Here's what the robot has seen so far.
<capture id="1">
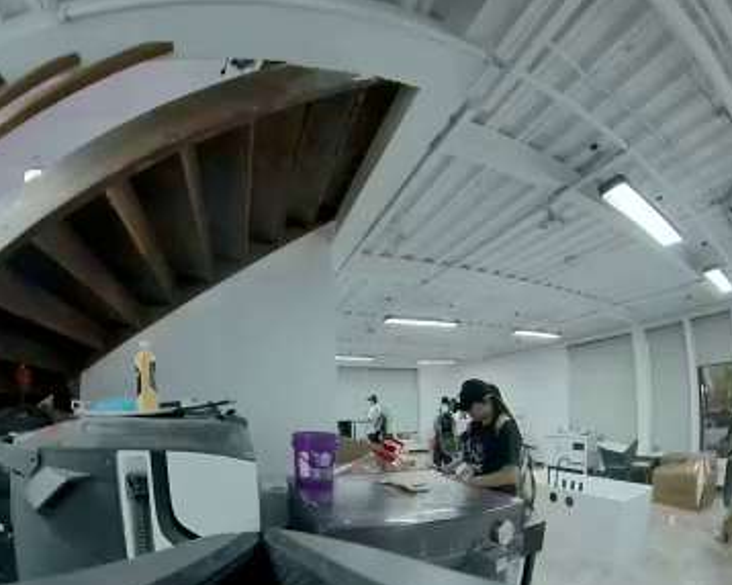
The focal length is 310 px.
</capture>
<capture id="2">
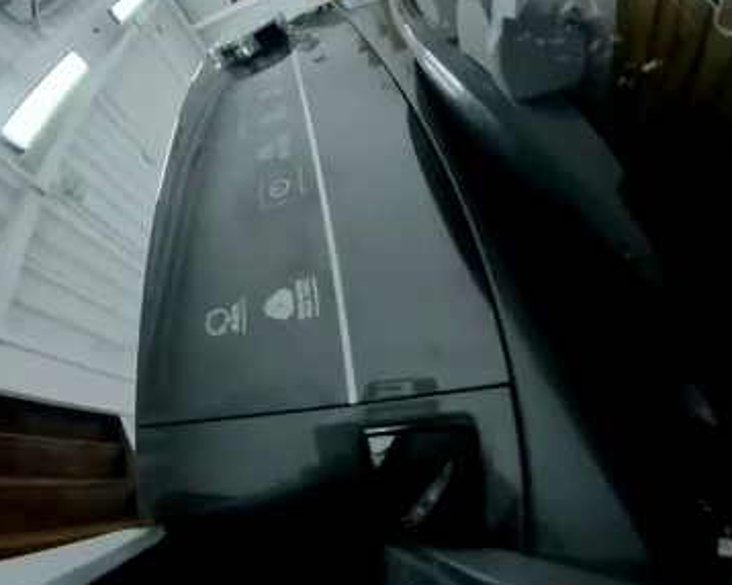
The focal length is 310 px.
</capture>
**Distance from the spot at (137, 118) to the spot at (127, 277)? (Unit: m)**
1.96

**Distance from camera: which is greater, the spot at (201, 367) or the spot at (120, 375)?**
spot at (120, 375)

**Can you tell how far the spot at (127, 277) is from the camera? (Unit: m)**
2.11

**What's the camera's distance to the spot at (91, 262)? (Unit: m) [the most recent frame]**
1.74

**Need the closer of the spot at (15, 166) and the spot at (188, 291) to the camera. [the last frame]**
spot at (188, 291)

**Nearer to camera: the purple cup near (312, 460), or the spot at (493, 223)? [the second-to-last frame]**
purple cup near (312, 460)

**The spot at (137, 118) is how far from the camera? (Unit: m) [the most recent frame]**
2.71

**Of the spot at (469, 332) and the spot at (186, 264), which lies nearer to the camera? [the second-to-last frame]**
spot at (186, 264)

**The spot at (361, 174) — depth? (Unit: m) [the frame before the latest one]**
2.00

